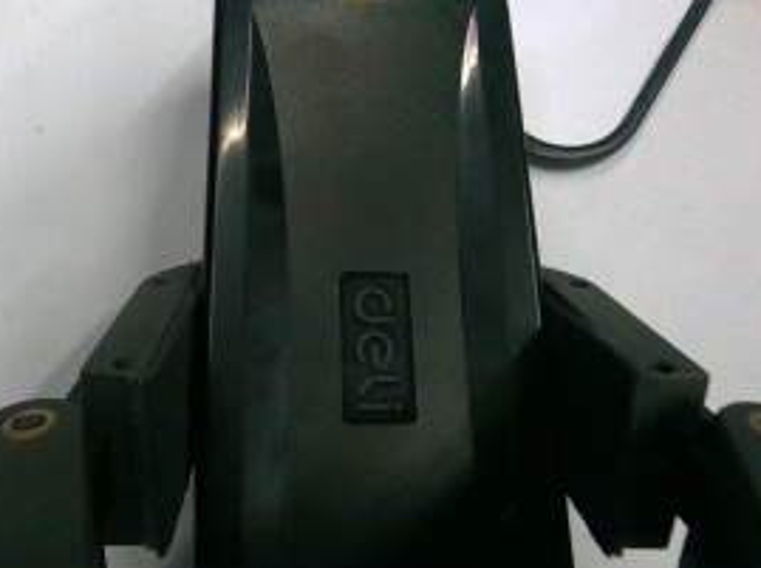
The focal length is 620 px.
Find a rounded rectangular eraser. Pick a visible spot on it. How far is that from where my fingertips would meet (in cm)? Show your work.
Where the fingertips would meet: pixel (361, 312), depth ~ 11.4 cm
Rounded rectangular eraser: pixel (369, 284), depth ~ 7.9 cm
Forward = object depth - fingertip depth = 7.9 - 11.4 = -3.5 cm
Right of the fingertips ~ -0.2 cm
Down from the fingertips ~ -0.6 cm
Total distance = sqrt(forward**2 + right**2 + down**2) = sqrt((-3.5)**2 + (-0.2)**2 + (-0.6)**2) = 3.6 cm
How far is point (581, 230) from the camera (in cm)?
12.8
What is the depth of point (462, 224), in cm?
8.2
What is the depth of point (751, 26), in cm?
14.5
